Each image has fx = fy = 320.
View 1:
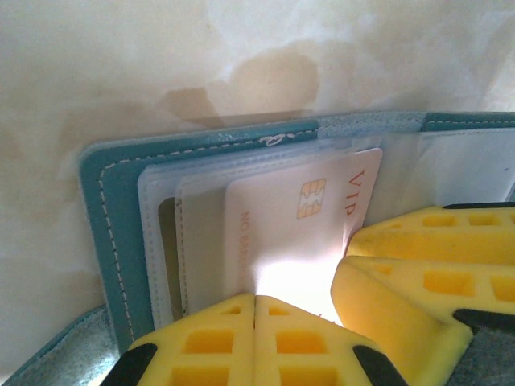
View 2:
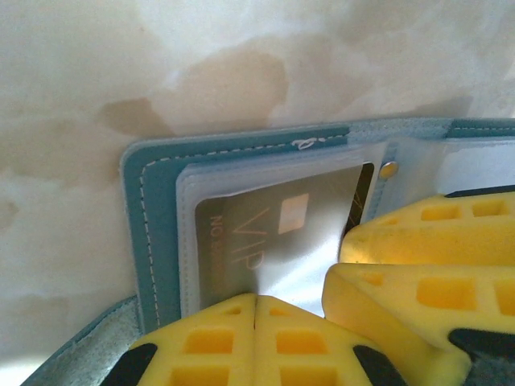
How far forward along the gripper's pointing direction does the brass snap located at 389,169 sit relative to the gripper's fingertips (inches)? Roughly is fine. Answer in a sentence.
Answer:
For the fingertips to be even with the brass snap located at 389,169, the arm must advance 1 inch.
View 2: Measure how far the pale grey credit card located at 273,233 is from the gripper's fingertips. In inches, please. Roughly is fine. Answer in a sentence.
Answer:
The gap between the jaw tips and the pale grey credit card located at 273,233 is about 1 inch.
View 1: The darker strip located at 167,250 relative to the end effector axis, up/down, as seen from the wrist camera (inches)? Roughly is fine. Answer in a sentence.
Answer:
To bring the jaws onto the darker strip located at 167,250 vertically in the wrist view, the gripper should travel 1 inch up.
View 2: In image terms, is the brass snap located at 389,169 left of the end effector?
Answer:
no
